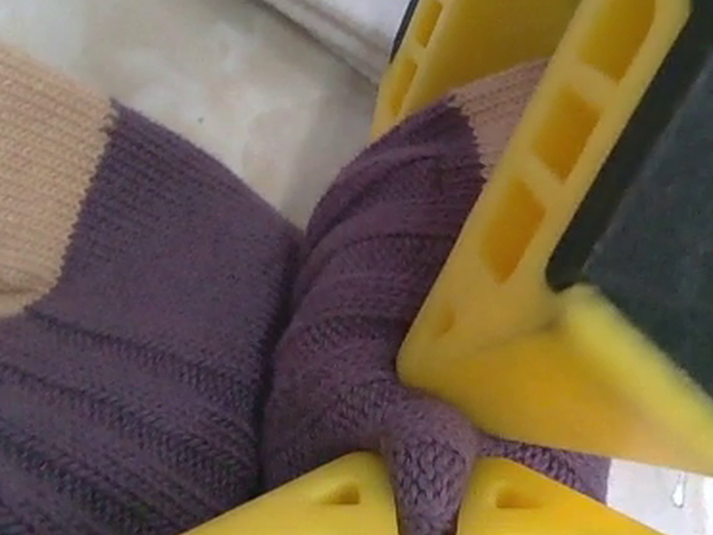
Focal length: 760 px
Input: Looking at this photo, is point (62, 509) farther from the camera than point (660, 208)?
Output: yes
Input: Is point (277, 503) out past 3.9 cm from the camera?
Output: yes
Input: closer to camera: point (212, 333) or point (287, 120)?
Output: point (212, 333)
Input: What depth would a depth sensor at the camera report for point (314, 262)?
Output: 11.9 cm
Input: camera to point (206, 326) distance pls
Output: 11.8 cm
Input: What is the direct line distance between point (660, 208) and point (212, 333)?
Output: 7.6 cm
